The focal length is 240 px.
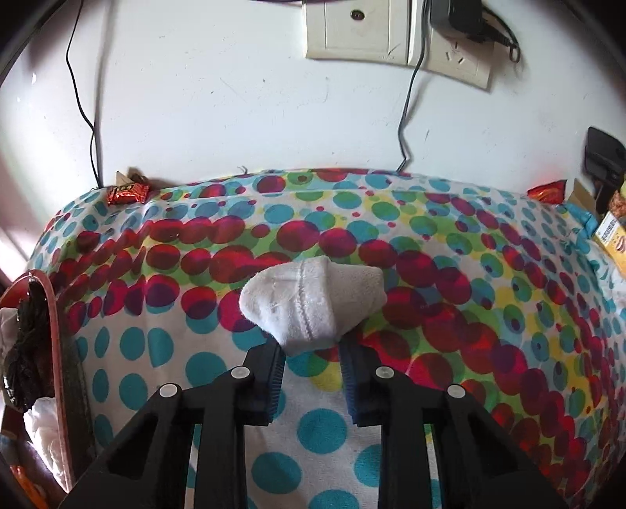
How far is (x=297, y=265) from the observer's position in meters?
0.114

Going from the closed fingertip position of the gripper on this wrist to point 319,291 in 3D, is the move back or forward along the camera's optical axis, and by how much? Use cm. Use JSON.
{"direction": "back", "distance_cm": 2.9}

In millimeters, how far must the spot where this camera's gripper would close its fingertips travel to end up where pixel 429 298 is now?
79

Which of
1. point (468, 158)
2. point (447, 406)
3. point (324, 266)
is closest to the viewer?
point (447, 406)

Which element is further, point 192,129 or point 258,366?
point 192,129

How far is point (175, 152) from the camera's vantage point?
23.6cm

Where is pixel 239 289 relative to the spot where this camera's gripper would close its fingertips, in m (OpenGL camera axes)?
(-0.049, 0.020, -0.025)

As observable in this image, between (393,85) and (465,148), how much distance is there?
4.59 inches

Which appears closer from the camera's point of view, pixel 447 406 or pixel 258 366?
pixel 447 406

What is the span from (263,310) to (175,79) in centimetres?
25.3

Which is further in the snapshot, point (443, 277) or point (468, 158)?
point (468, 158)

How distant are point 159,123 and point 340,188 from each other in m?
0.225

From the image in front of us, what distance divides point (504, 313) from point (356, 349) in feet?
0.415

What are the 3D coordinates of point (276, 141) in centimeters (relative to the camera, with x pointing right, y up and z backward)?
(-3.9, 13.4, -23.5)

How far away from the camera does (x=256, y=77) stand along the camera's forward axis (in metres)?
0.176

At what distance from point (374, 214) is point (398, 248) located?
40 mm

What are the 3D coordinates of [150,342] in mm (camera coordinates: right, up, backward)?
(-106, -50, -126)

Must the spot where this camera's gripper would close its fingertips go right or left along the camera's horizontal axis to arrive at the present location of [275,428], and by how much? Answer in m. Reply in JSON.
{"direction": "left", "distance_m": 0.020}

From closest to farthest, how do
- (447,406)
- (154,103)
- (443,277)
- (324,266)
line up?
(447,406) < (324,266) < (443,277) < (154,103)

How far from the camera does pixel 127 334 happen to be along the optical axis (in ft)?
0.425

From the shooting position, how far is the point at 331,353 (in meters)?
0.127

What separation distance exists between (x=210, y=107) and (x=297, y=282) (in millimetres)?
221

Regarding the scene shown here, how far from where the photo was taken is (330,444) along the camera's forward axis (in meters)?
0.096

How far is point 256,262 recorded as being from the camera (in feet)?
0.555

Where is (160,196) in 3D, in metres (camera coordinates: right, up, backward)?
(-0.179, 0.082, -0.236)

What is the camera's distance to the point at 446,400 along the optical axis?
0.204ft

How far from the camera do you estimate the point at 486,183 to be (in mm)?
250
